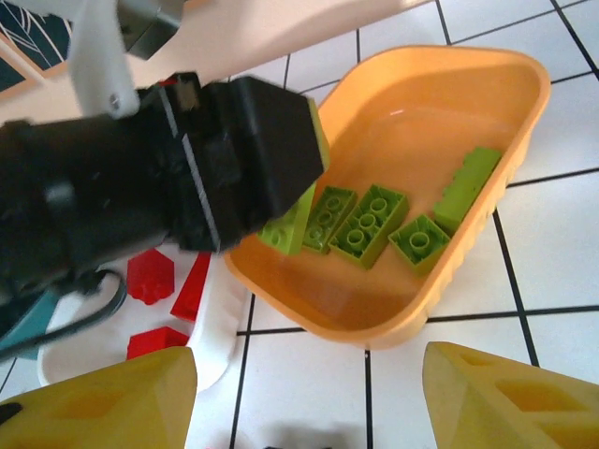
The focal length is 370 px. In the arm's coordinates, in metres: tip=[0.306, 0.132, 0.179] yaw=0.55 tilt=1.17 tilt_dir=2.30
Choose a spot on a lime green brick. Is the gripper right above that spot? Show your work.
Lime green brick: at (358, 240)
Spot straight below the gripper: below the picture
Error right in the picture ≈ -0.016 m
Error up in the picture ≈ 0.140 m
Picture right, in the arm's axes = (cos(yaw), sin(yaw)) = (cos(0.55), sin(0.55)) = (0.853, 0.523)
Picture up, in the arm's axes = (-sin(yaw), cos(yaw)) = (-0.523, 0.853)
Move = error right × picture right + error up × picture up = -0.016 × (0.853, 0.523) + 0.140 × (-0.523, 0.853) = (-0.087, 0.111) m
Target = tip + move = (0.306, 0.132) + (-0.087, 0.111) = (0.219, 0.243) m
Distance to move = √((-0.087)² + 0.111²) = 0.141 m
Lined up (within 0.02 m)? 0.141 ≥ 0.02, so no
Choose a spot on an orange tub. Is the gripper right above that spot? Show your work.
Orange tub: at (402, 119)
Spot straight below the gripper: below the picture
Error right in the picture ≈ 0.043 m
Error up in the picture ≈ 0.271 m
Picture right, in the arm's axes = (cos(yaw), sin(yaw)) = (cos(0.55), sin(0.55)) = (0.853, 0.523)
Picture up, in the arm's axes = (-sin(yaw), cos(yaw)) = (-0.523, 0.853)
Move = error right × picture right + error up × picture up = 0.043 × (0.853, 0.523) + 0.271 × (-0.523, 0.853) = (-0.105, 0.254) m
Target = tip + move = (0.306, 0.132) + (-0.105, 0.254) = (0.201, 0.386) m
Distance to move = √((-0.105)² + 0.254²) = 0.275 m
Lined up (within 0.02 m)? 0.275 ≥ 0.02, so no
